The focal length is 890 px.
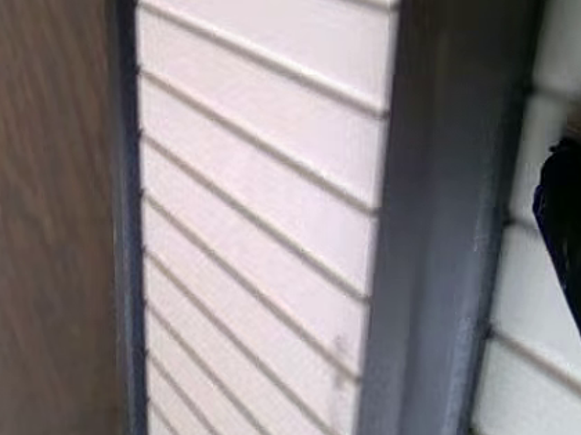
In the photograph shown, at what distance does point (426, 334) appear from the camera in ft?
0.53

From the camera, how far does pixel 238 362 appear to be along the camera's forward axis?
0.815ft

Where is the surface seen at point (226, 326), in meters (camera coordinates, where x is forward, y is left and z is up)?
(0.251, 0.019, -0.031)

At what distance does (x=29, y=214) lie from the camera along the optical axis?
15.88 inches

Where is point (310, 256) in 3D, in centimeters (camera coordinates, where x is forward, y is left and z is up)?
(20.0, -0.3, -0.9)

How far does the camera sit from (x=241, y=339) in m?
0.24

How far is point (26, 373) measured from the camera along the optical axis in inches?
17.24

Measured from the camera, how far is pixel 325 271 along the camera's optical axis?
0.645 feet

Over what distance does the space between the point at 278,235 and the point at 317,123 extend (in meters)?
0.04

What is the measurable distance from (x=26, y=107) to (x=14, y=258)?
0.07m

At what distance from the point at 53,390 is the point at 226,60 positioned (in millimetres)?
293

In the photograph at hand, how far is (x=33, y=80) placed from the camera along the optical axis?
379mm

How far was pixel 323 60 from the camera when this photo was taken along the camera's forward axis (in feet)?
0.59

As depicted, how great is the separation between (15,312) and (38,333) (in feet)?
0.06
